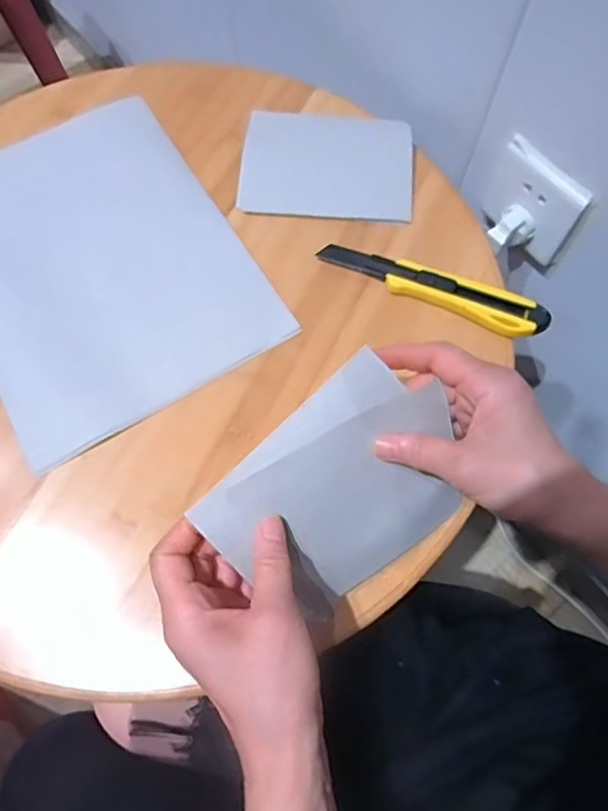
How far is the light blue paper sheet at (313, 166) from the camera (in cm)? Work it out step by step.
Opposite edges: (240, 162), (412, 173)
Actual size across the line of sight ≈ 16.3 cm
Size in pixels = √((412 − 240)² + (173 − 162)²) = 172 px
Focal length ≈ 570 px
Depth = focal length × actual size ÷ size in pixels = 570 × 16.3 ÷ 172 = 54.0 cm
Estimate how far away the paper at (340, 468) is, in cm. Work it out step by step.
Opposite edges: (245, 580), (445, 393)
Actual size across the line of sight ≈ 17.7 cm
Size in pixels = √((445 − 245)² + (580 − 393)²) = 274 px
Depth = focal length × actual size ÷ size in pixels = 570 × 17.7 ÷ 274 = 36.8 cm
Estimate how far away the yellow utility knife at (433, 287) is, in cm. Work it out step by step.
Opposite edges: (324, 248), (547, 328)
Actual size across the line of sight ≈ 19.9 cm
Size in pixels = √((547 − 324)² + (328 − 248)²) = 237 px
Depth = focal length × actual size ÷ size in pixels = 570 × 19.9 ÷ 237 = 47.9 cm
